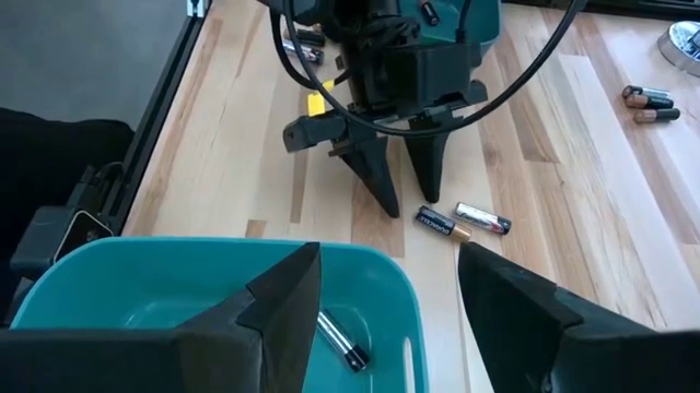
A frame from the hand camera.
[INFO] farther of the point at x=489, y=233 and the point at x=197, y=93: point at x=197, y=93
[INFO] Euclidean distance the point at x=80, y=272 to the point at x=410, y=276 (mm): 224
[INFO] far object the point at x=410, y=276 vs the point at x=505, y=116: point at x=505, y=116
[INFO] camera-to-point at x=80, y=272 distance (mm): 202
